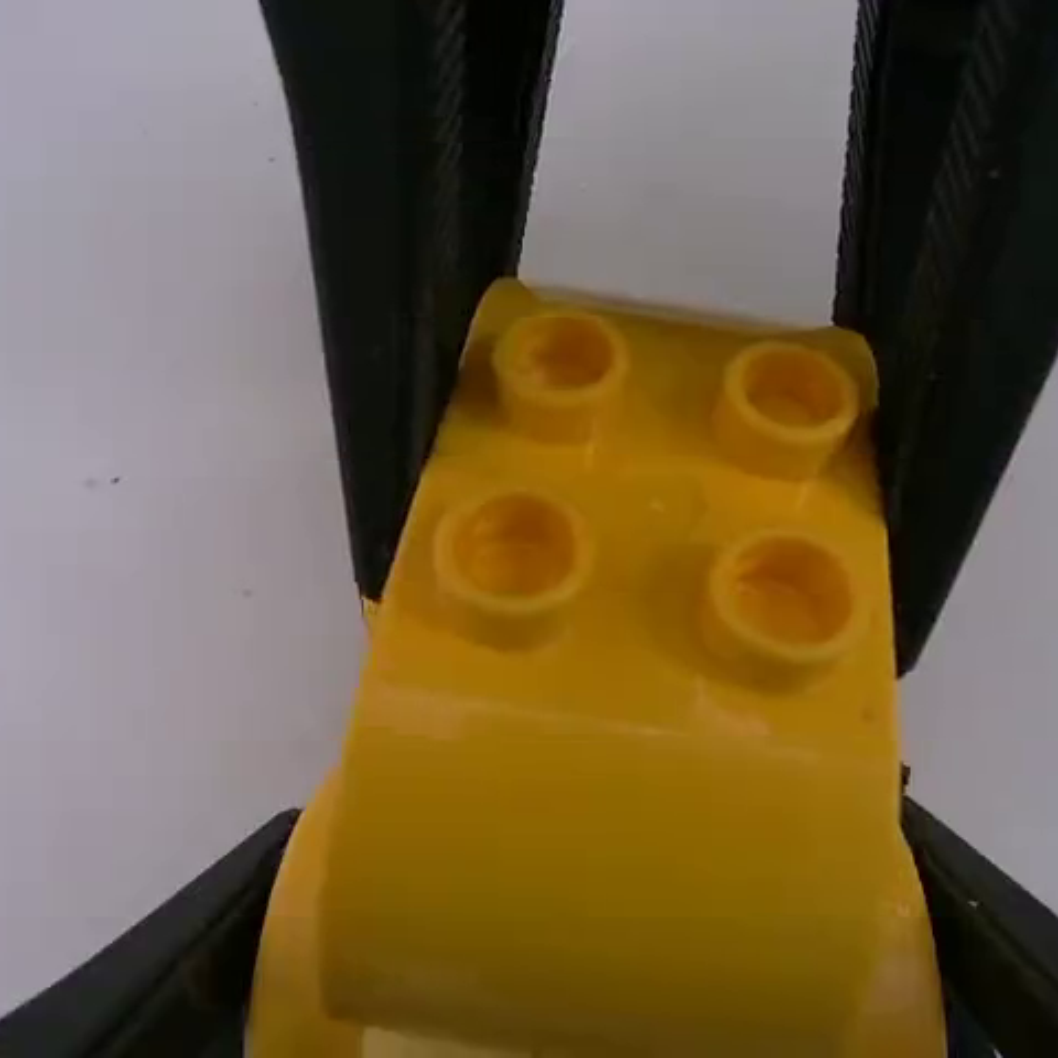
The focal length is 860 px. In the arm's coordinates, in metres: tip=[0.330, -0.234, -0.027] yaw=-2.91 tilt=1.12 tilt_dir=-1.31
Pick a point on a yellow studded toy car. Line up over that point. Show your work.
Yellow studded toy car: at (616, 838)
Spot straight below the gripper: (594, 849)
Error right in the image ≈ 0.004 m
Error up in the image ≈ -0.014 m
Image right, in the arm's axes = (cos(yaw), sin(yaw)) = (cos(-2.91), sin(-2.91)) = (-0.973, -0.230)
Image up, in the arm's axes = (-sin(yaw), cos(yaw)) = (0.230, -0.973)
Move = error right × image right + error up × image up = 0.004 × (-0.973, -0.230) + (-0.014) × (0.230, -0.973) = (-0.007, 0.013) m
Goal = tip + move = (0.330, -0.234) + (-0.007, 0.013) = (0.323, -0.221) m
Distance to move = √((-0.007)² + 0.013²) = 0.015 m
Already lined up (within 0.02 m)? 0.015 < 0.02, so yes
